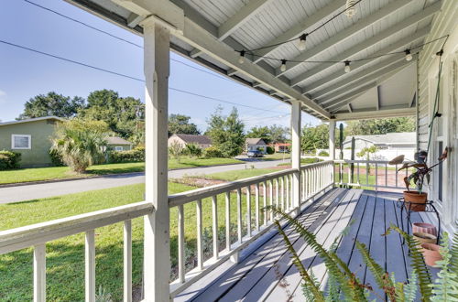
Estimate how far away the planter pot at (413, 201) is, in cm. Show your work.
Edges: (403, 201), (427, 201)
Physical size ≈ 24.9 cm
Size in the image = 427 - 403 = 24 px
Focal length ≈ 230 px
Depth = focal length * physical size / size in the image = 230 * 24.9 / 24 = 238.6 cm
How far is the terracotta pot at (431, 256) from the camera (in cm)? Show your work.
Edges: (431, 243), (432, 267)
Physical size ≈ 20.1 cm
Size in the image = sqrt((432 - 431)^2 + (267 - 243)^2) = 24 px
Depth = focal length * physical size / size in the image = 230 * 20.1 / 24 = 192.6 cm
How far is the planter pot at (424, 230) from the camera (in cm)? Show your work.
Edges: (412, 226), (437, 230)
Physical size ≈ 25.8 cm
Size in the image = sqrt((437 - 412)^2 + (230 - 226)^2) = 25 px
Depth = focal length * physical size / size in the image = 230 * 25.8 / 25 = 237.4 cm
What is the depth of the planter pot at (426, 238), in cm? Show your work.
Edges: (413, 235), (436, 238)
Physical size ≈ 23.1 cm
Size in the image = sqrt((436 - 413)^2 + (238 - 235)^2) = 23 px
Depth = focal length * physical size / size in the image = 230 * 23.1 / 23 = 231.0 cm
